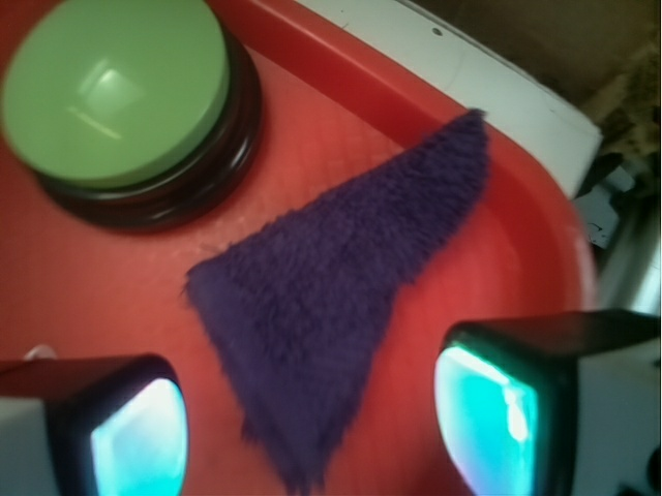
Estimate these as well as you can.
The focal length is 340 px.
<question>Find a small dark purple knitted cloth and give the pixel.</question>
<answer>(342, 289)</answer>
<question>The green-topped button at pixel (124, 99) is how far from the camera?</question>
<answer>The camera sees the green-topped button at pixel (124, 99) at a depth of 3.7 inches.</answer>
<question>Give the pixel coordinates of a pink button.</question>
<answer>I don't see any pink button in this image.</answer>
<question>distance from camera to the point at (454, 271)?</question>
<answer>Measured from the camera, the point at (454, 271) is 4.8 inches away.</answer>
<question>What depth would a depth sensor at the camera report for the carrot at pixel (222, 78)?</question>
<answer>I can't find the carrot in this picture.</answer>
